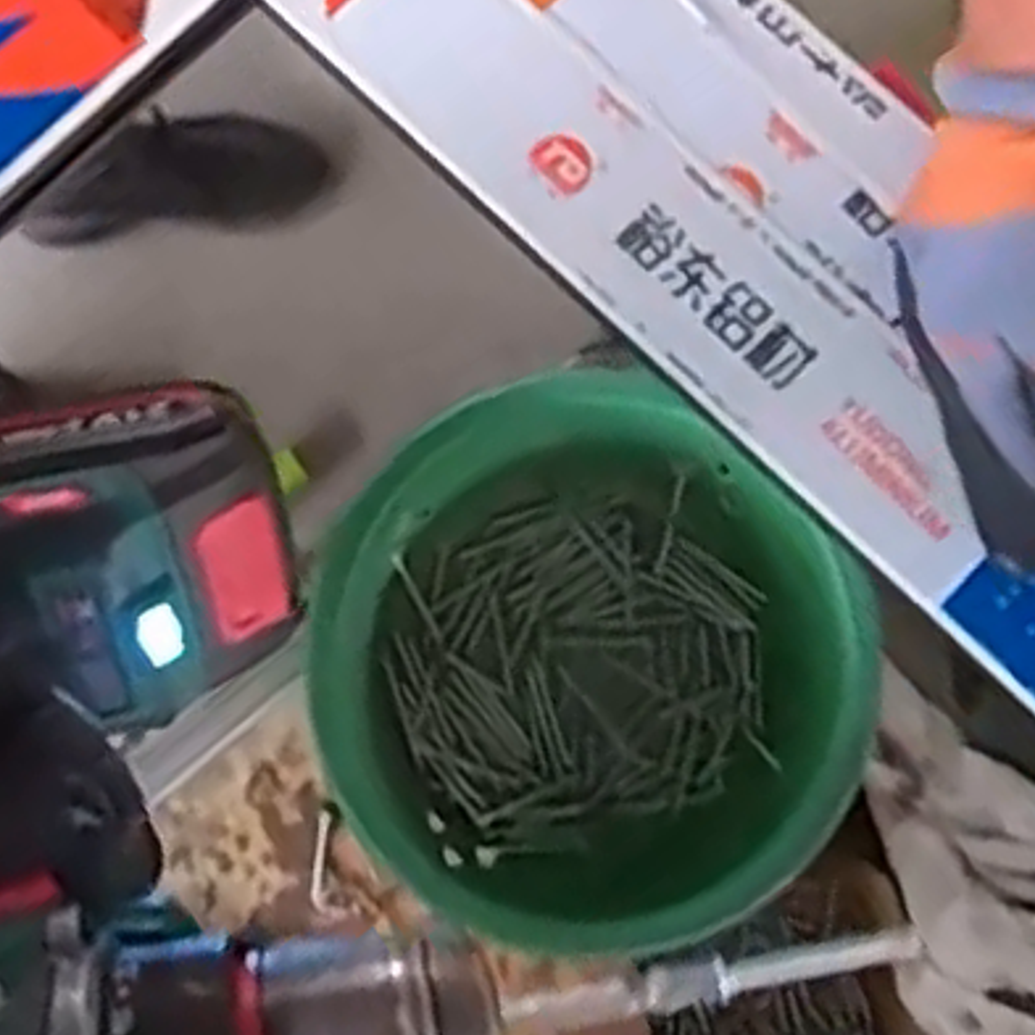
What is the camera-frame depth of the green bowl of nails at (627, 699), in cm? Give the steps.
Edges: (592, 366), (592, 958)
True size across the view: about 24.0 cm
Size in pixels = 958 - 366 = 592 px
Focal length: about 1510 px
Depth = focal length * true size / size in pixels = 1510 * 24.0 / 592 = 61.2 cm
